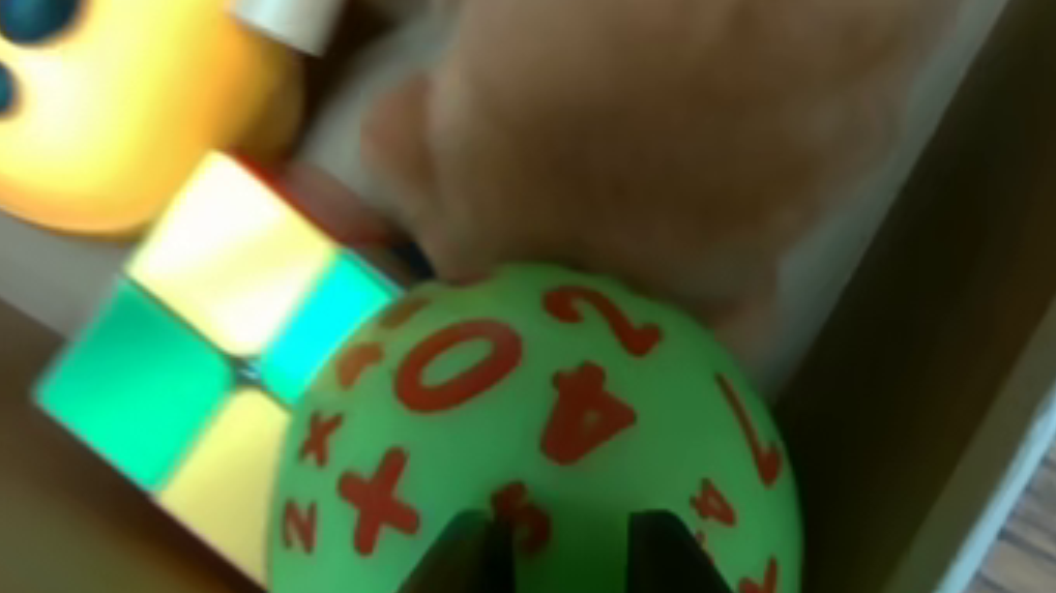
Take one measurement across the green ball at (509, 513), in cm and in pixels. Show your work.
True span: about 6.1 cm
Edges: (274, 513), (796, 513)
Apparent span = 796 - 274 = 522 px
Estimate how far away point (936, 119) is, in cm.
19.3
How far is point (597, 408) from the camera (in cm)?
10.8
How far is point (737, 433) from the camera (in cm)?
11.7
